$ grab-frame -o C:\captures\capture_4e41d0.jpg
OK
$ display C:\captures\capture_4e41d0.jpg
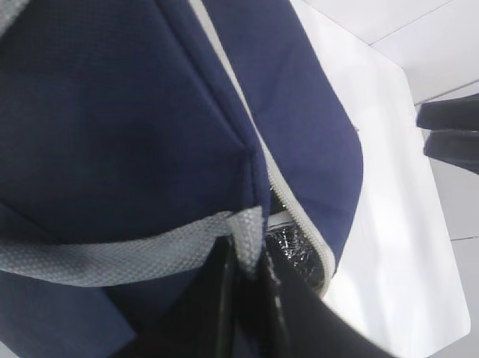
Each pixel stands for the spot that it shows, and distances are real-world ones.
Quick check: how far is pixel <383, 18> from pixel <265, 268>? 73 centimetres
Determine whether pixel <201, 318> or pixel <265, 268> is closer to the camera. pixel <201, 318>
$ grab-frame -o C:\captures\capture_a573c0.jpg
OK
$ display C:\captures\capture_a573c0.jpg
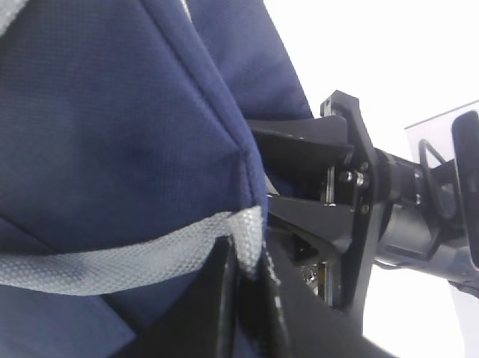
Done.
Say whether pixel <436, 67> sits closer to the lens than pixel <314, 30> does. no
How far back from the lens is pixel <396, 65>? 80 centimetres
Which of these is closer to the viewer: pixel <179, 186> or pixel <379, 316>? pixel <179, 186>
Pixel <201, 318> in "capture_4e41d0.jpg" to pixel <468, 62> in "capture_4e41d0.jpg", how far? 97 centimetres
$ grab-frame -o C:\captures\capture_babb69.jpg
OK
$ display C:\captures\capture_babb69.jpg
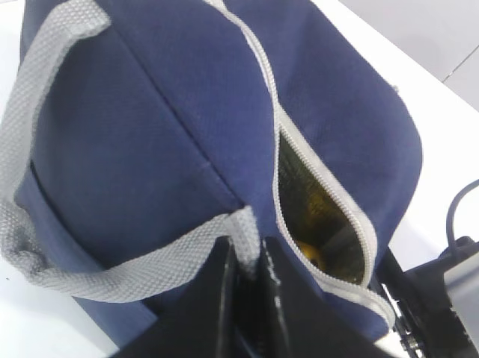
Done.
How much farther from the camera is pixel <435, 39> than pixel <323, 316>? 67 centimetres
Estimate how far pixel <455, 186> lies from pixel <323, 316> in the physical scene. 56 centimetres
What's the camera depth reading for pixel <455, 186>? 55 centimetres
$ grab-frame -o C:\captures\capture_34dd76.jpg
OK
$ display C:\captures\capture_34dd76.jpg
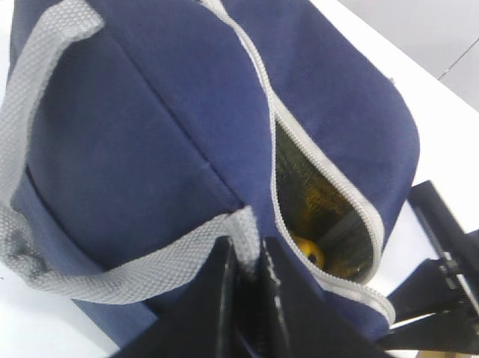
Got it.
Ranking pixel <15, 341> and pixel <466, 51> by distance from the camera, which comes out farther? pixel <466, 51>
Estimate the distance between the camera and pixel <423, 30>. 75 centimetres
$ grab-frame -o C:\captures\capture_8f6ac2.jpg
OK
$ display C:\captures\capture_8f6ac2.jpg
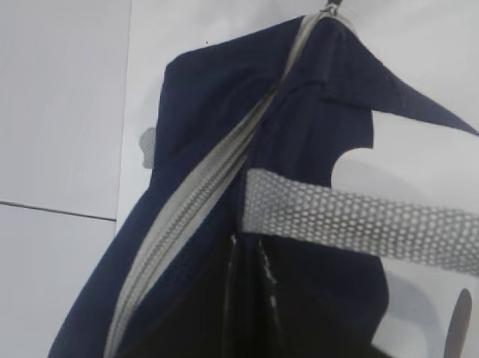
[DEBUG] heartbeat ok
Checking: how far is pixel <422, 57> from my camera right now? 29 centimetres
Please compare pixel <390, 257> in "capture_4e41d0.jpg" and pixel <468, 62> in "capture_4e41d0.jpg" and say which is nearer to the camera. pixel <390, 257> in "capture_4e41d0.jpg"
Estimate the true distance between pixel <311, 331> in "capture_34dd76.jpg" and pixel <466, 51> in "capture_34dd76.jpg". 82 centimetres
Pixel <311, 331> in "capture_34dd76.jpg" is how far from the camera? 7 centimetres
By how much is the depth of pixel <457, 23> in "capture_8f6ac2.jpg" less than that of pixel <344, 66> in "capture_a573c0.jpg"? 47 centimetres
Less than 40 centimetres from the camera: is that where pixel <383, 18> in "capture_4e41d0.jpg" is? no
